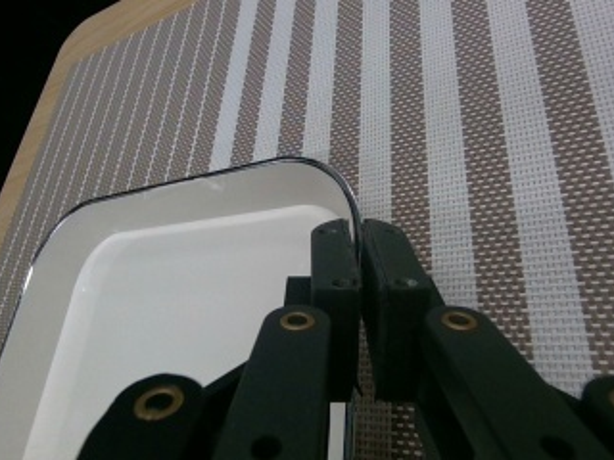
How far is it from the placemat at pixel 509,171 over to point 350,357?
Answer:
7.5 centimeters
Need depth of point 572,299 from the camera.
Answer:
9.5 centimeters
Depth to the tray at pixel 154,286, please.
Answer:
16.6 centimeters
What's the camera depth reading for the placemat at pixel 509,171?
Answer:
11.3 centimeters
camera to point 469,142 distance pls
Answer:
12.2 centimeters
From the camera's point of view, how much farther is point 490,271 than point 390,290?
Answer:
3.7 centimeters
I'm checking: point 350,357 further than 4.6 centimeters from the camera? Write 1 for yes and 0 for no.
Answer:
1
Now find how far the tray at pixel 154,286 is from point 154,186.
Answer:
3.9 centimeters
